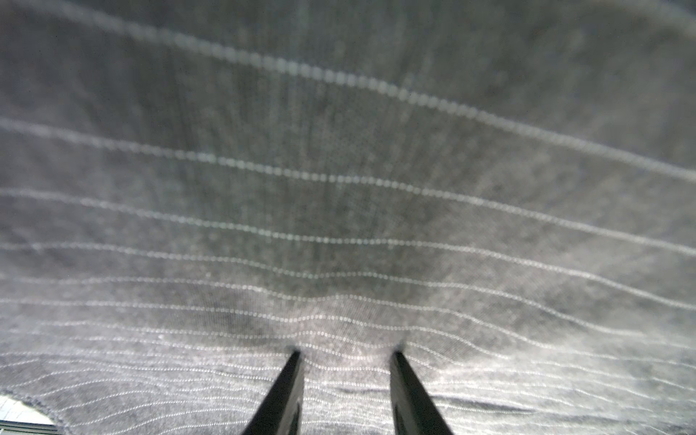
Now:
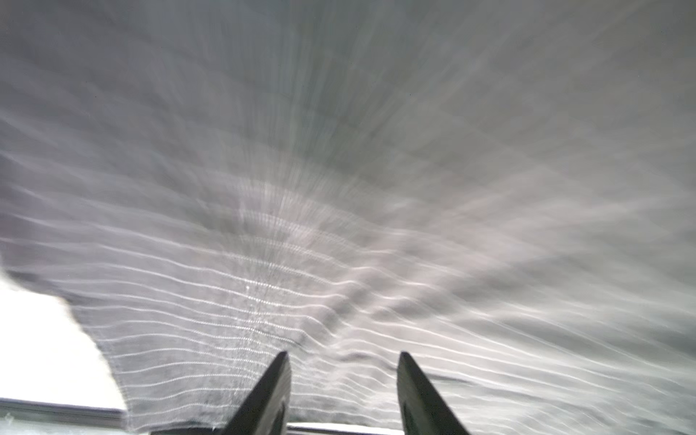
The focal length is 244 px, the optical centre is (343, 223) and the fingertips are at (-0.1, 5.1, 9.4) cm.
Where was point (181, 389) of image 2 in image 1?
[157, 431]
